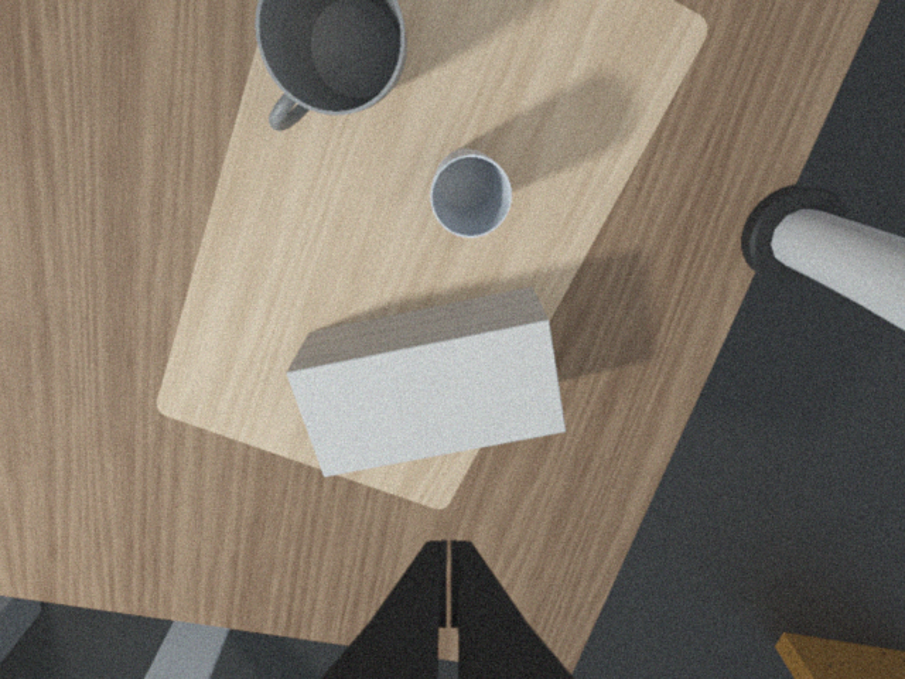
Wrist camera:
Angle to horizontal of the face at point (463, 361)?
0°

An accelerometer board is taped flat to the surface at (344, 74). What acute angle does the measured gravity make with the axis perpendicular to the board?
0°

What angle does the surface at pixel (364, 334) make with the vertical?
0°

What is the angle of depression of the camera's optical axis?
67°

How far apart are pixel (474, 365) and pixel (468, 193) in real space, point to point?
6 in

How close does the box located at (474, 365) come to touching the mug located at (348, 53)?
7 in

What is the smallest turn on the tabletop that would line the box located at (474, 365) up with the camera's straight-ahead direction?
81°

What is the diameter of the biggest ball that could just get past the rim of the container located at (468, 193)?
2 in

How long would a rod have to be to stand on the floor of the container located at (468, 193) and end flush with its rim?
4 in

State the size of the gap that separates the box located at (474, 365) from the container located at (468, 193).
3 in

